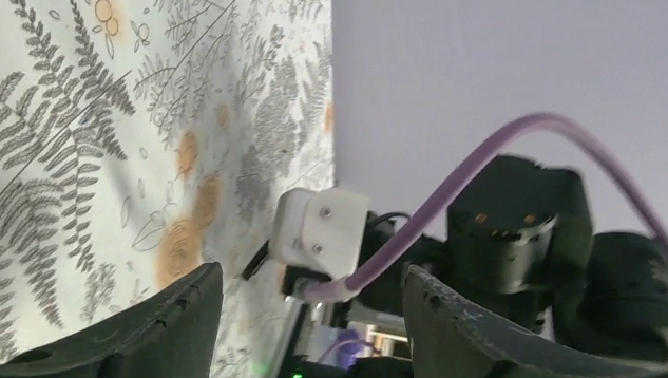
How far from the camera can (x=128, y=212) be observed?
0.185 meters

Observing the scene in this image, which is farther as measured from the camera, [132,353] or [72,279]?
[72,279]

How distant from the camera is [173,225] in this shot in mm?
222

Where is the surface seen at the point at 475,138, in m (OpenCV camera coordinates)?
(0.182, -0.064, 0.599)

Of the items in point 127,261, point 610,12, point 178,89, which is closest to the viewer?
point 127,261

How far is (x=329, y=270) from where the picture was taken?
9.32 inches

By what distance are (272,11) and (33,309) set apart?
25.8cm

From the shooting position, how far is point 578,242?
22.9 cm

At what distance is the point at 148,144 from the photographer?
0.195m

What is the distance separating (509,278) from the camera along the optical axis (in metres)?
0.241

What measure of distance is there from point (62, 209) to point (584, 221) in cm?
22.3

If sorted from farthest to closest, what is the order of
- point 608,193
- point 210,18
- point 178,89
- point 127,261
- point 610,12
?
point 608,193 → point 610,12 → point 210,18 → point 178,89 → point 127,261

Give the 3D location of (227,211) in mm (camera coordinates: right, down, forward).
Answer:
(-69, 15, 290)

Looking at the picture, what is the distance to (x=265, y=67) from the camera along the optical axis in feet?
1.074

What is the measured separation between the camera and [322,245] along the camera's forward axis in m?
0.236

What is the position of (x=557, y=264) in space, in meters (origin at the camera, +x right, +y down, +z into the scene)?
(0.118, 0.040, 0.242)

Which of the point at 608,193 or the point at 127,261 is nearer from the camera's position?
the point at 127,261

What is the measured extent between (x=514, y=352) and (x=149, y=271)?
0.570 feet

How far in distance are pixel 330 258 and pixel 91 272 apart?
0.115m

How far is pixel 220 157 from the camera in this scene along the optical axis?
0.882 ft

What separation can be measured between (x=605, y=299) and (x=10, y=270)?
283mm

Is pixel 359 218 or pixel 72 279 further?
pixel 359 218

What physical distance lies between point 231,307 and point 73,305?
16.4 cm
